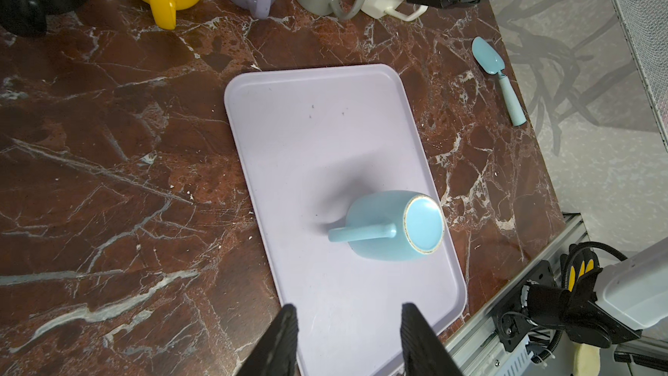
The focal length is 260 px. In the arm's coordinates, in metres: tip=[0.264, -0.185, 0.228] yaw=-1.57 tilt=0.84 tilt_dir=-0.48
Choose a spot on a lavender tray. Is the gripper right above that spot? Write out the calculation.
Lavender tray: pixel (322, 134)
Going straight down, the gripper lands at: (255, 270)
Gap right in the picture ≈ 0.072 m
Gap up in the picture ≈ 0.159 m
Picture right, in the arm's axes = (cos(yaw), sin(yaw)) = (cos(-1.57), sin(-1.57)) = (0.001, -1.000)
Picture up, in the arm's axes = (-sin(yaw), cos(yaw)) = (1.000, 0.001)
Move = gap right * picture right + gap up * picture up = 0.072 * (0.001, -1.000) + 0.159 * (1.000, 0.001) = (0.159, -0.072) m
Target = tip + move = (0.264, -0.185) + (0.159, -0.072) = (0.423, -0.257) m
Length of the move = sqrt(0.159^2 + (-0.072)^2) = 0.175 m
Lined up (within 0.02 m)? 0.175 >= 0.02, so no
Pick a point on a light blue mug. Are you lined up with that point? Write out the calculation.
Light blue mug: pixel (389, 227)
Going straight down, the gripper lands at: (255, 270)
Gap right in the picture ≈ 0.112 m
Gap up in the picture ≈ 0.040 m
Picture right, in the arm's axes = (cos(yaw), sin(yaw)) = (cos(-1.57), sin(-1.57)) = (0.001, -1.000)
Picture up, in the arm's axes = (-sin(yaw), cos(yaw)) = (1.000, 0.001)
Move = gap right * picture right + gap up * picture up = 0.112 * (0.001, -1.000) + 0.040 * (1.000, 0.001) = (0.040, -0.112) m
Target = tip + move = (0.264, -0.185) + (0.040, -0.112) = (0.304, -0.297) m
Length of the move = sqrt(0.040^2 + (-0.112)^2) = 0.119 m
Lined up (within 0.02 m)? 0.119 >= 0.02, so no
